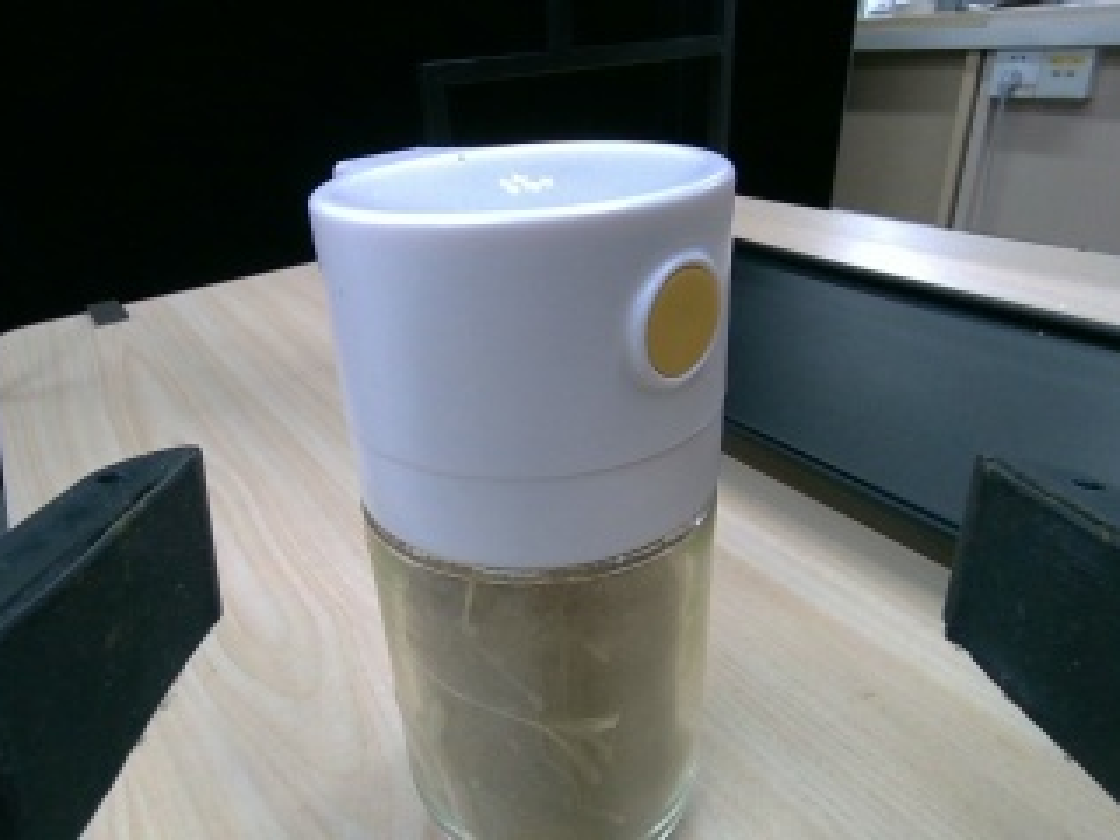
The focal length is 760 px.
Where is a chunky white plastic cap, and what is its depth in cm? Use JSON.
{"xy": [526, 260], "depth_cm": 9.1}
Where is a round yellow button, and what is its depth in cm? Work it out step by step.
Location: (684, 306)
Edges: (664, 376), (700, 267)
Size in pixels = √((700 − 664)² + (376 − 267)²) = 115 px
Physical size ≈ 1.5 cm
Depth = focal length × physical size / size in pixels = 760 × 1.5 / 115 = 9.9 cm
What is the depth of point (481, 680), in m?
0.125
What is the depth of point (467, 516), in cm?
11.0
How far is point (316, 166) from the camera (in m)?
1.255
